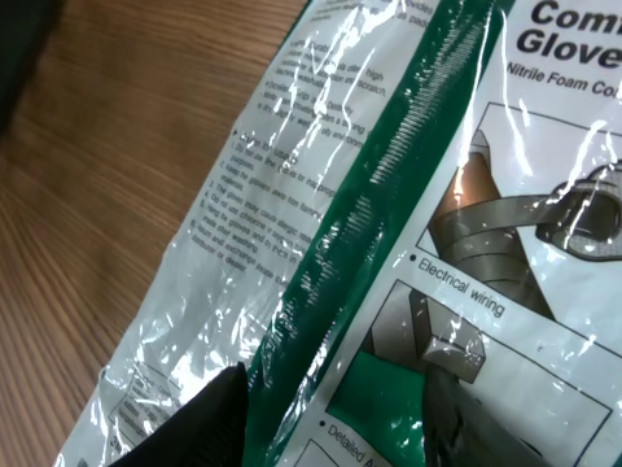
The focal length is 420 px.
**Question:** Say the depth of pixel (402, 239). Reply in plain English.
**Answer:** Pixel (402, 239) sits about 10.4 centimeters away.

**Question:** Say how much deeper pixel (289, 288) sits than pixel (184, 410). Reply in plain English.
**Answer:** About 4.5 centimeters further away.

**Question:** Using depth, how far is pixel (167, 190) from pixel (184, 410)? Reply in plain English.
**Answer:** Just about 12.1 centimeters.

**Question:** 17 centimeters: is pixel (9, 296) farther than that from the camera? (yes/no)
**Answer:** yes

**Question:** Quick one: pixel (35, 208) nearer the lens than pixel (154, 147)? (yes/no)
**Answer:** no

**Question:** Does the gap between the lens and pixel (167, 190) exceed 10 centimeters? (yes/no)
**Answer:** yes

